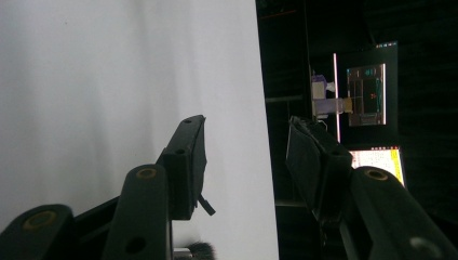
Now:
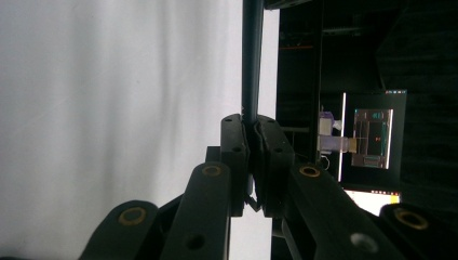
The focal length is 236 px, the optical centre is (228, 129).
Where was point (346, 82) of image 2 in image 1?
[335, 42]
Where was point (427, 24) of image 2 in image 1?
out of view
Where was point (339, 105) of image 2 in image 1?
[331, 67]
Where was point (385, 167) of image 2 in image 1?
[382, 123]
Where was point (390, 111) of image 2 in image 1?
[382, 65]
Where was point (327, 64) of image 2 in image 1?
[314, 26]
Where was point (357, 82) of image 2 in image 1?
[345, 41]
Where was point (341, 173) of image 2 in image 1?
[340, 135]
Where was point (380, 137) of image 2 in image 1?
[375, 93]
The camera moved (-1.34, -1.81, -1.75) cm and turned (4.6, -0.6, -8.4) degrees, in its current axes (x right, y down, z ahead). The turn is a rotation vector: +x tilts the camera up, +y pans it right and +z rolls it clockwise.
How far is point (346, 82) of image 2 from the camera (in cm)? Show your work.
Match in image 1: (335, 42)
Lens distortion: small
With the camera's turn undone = (335, 42) rotated by (-4.6, 0.6, 8.4) degrees = (345, 79)
Shift in y = 79 - 82 = -3 px, too small to triangulate
Estimated depth ≈ 152.6 cm
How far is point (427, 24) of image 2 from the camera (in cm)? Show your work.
Match in image 1: out of view, so can't triangulate
Estimated depth ≈ 172.8 cm
